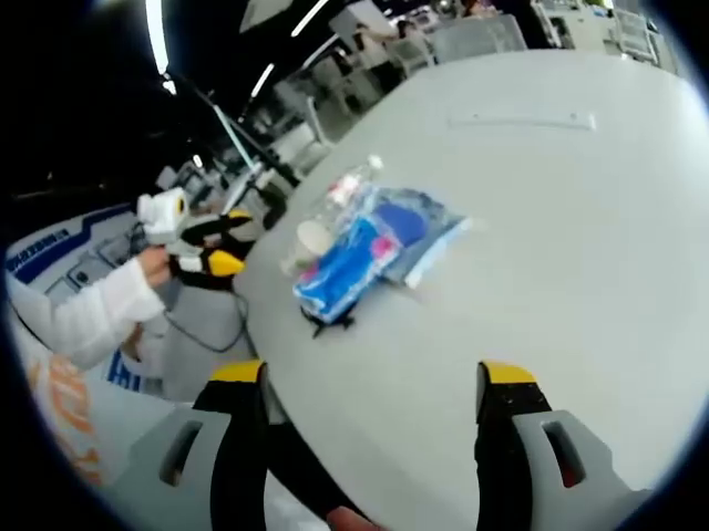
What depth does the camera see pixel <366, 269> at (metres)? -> Approx. 0.271 metres
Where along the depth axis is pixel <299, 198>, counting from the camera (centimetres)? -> Approx. 63.5 centimetres
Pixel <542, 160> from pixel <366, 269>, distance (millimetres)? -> Approx. 276 millimetres
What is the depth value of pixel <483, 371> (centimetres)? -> Approx. 9.1 centimetres
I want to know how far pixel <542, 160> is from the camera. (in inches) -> Approx. 8.9 inches
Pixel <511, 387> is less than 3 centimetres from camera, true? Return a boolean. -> False
